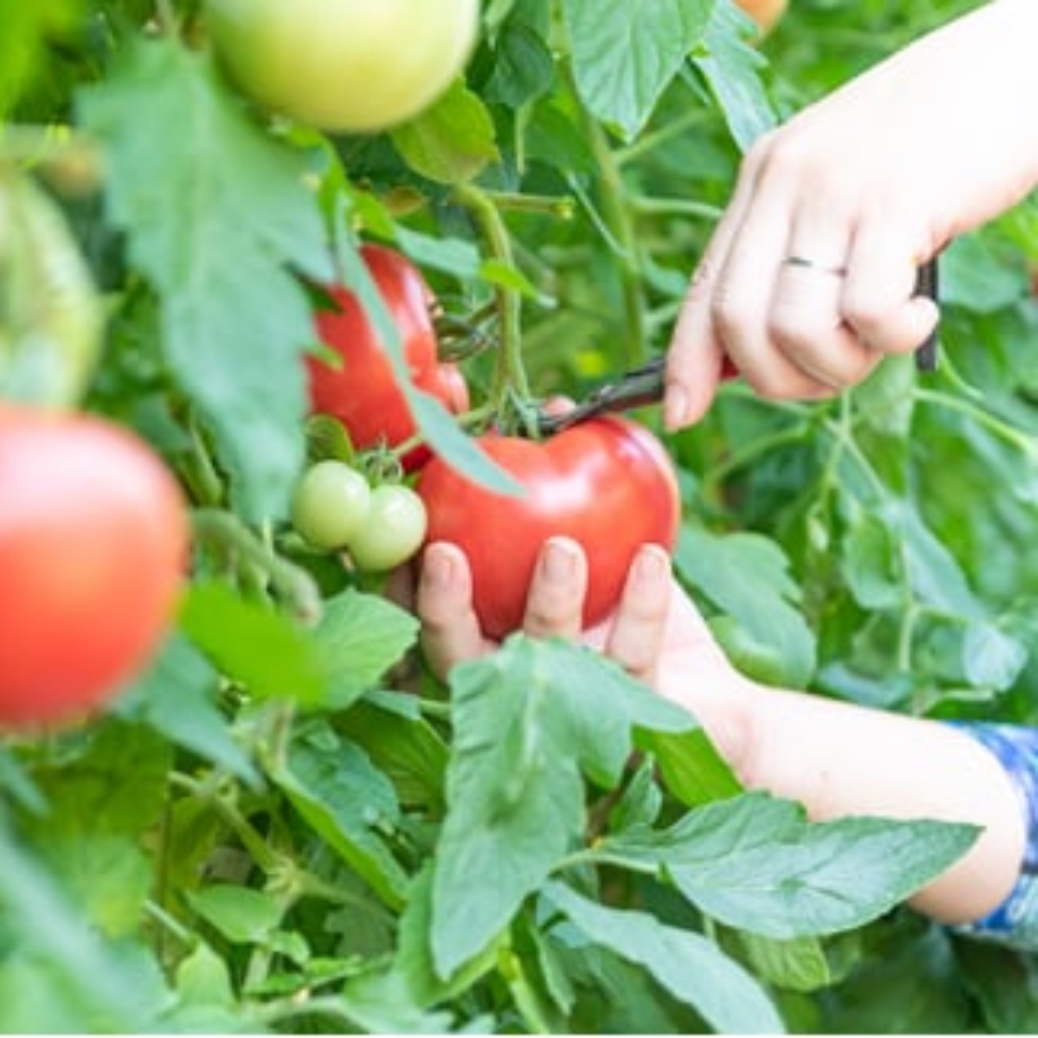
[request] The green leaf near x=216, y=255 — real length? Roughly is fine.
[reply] I'd say 5 inches.
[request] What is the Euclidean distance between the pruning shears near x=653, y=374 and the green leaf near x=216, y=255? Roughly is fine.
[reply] Estimated: 21 inches.
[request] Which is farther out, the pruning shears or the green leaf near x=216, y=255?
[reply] The pruning shears is farther.
